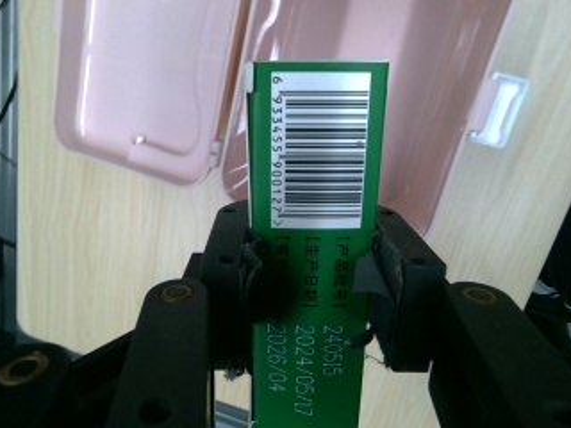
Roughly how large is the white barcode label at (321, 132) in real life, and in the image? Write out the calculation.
Real span ≈ 3.4 cm
Opposite edges: (321, 74), (321, 227)
Apparent span = 227 − 74 = 153 px
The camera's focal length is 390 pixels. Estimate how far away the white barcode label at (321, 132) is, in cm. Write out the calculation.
Depth = focal length × real span ÷ apparent span = 390 × 3.4 ÷ 153 = 8.7 cm
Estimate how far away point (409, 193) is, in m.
0.385
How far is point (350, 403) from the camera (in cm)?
10.7
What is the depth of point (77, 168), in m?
0.459
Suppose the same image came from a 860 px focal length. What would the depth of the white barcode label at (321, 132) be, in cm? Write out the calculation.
Depth = focal length × real span ÷ apparent span = 860 × 3.4 ÷ 153 = 19.1 cm
